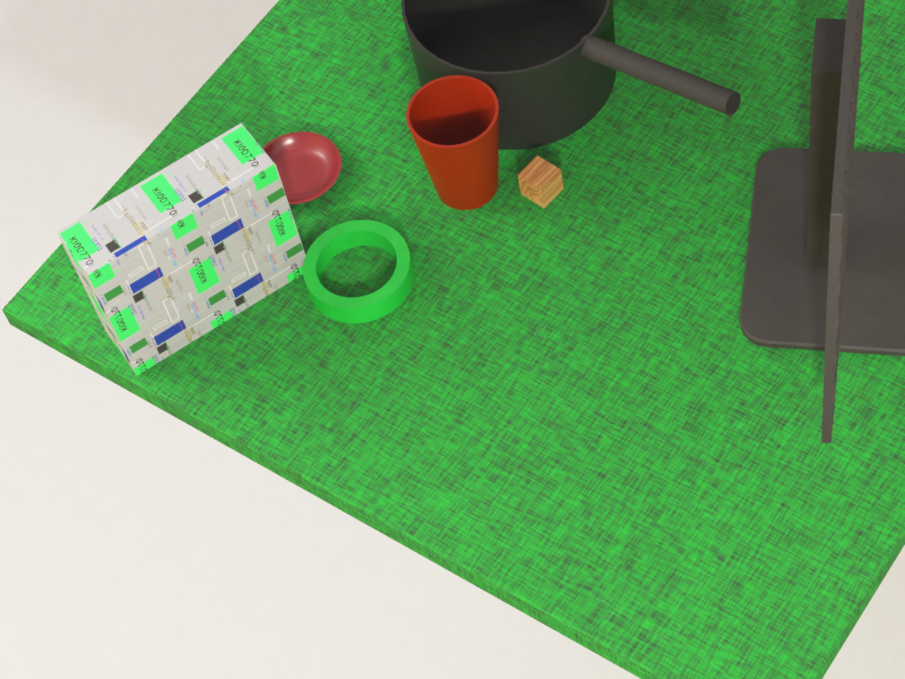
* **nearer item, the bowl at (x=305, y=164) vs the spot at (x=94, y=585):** the bowl at (x=305, y=164)
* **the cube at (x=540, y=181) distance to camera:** 1.88 m
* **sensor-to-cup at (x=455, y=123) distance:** 1.90 m
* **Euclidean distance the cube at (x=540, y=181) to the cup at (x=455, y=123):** 0.10 m
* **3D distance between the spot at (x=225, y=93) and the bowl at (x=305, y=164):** 0.14 m
